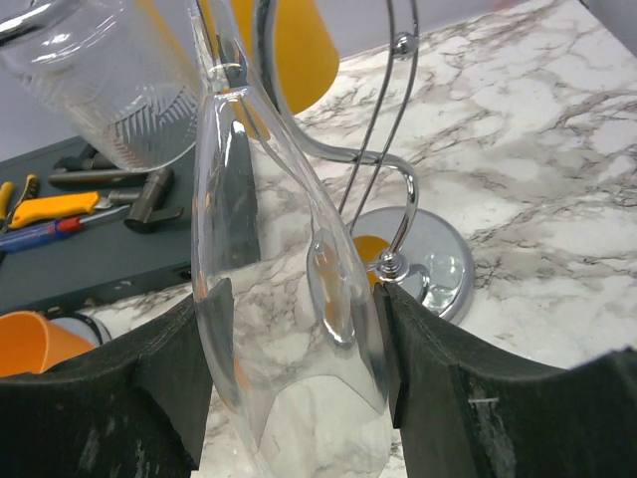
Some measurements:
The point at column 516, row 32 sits 51.7 cm from the camera.
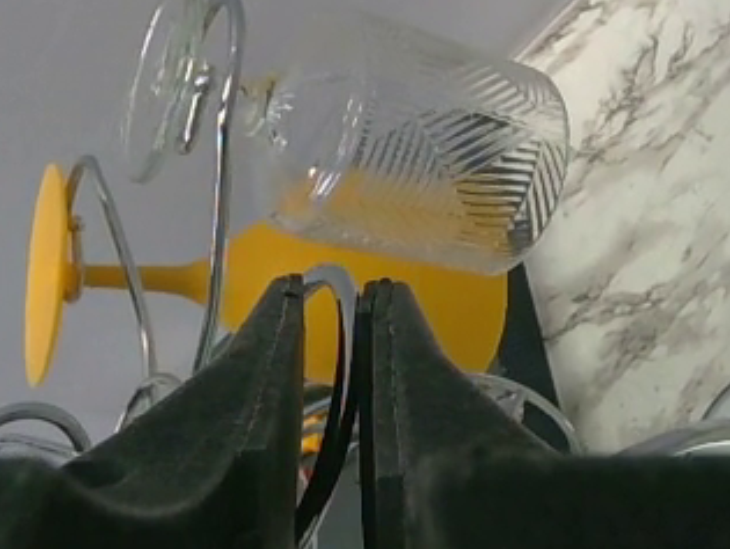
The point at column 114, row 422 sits 117.3 cm from the camera.
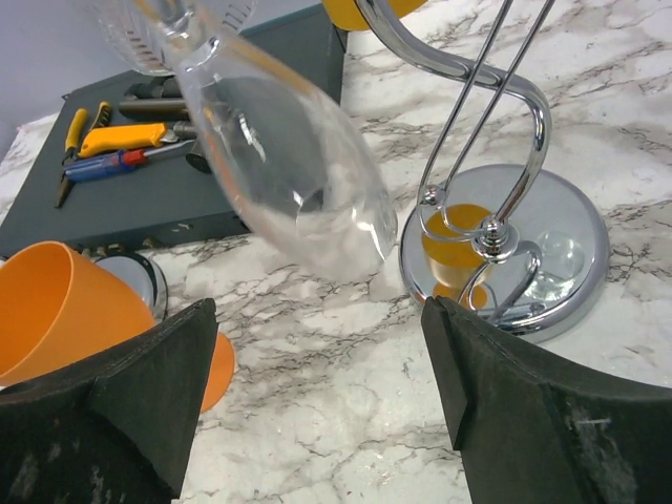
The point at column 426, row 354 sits 30.1 cm from the camera.
